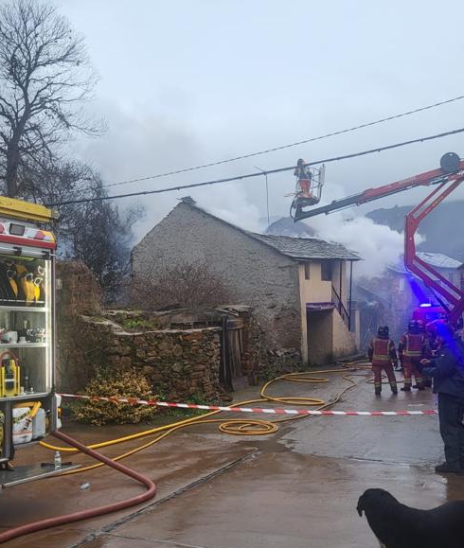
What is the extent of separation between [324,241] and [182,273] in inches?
417

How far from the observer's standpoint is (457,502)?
4.36 meters

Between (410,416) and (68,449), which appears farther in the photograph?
(410,416)

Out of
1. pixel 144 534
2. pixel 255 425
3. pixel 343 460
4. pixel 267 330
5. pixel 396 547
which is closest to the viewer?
pixel 396 547

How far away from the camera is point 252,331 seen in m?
17.9

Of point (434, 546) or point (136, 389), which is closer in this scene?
point (434, 546)

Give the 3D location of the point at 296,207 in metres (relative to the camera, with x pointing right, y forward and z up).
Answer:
(2.39, 24.95, 2.45)

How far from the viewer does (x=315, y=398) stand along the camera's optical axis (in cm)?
1459

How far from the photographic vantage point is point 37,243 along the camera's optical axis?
258 inches

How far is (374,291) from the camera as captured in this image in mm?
36359

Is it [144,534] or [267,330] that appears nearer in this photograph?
[144,534]

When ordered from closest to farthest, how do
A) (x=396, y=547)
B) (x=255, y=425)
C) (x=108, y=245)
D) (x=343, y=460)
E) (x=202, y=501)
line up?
1. (x=396, y=547)
2. (x=202, y=501)
3. (x=343, y=460)
4. (x=255, y=425)
5. (x=108, y=245)

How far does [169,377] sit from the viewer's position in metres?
13.2

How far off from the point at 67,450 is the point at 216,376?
5.72m

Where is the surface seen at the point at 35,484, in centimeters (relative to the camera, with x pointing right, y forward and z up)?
(-228, 764, -244)

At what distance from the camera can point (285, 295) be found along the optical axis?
79.2 ft

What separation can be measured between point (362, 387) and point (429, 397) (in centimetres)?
227

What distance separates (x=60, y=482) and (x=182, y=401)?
5.66 m

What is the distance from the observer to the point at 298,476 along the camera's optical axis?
7.89m

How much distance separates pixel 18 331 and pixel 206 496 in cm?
260

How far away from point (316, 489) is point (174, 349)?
6503 millimetres

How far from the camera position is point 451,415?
7.90m

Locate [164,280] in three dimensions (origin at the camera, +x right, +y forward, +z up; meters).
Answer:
(-2.12, 20.79, -0.21)
